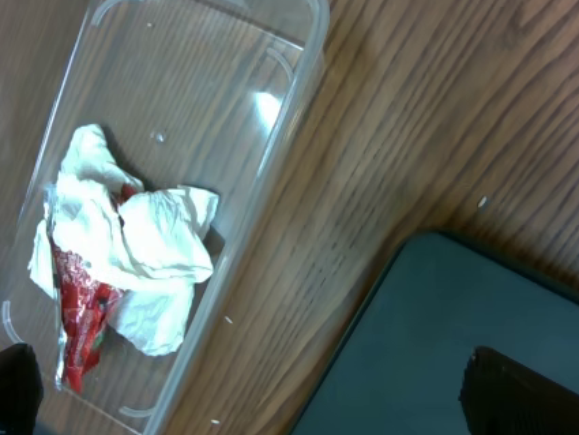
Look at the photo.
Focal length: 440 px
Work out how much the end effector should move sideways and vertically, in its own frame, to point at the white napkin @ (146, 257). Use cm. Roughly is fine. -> left 6 and down 6
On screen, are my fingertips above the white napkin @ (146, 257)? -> no
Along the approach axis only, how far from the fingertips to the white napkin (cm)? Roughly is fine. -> 15
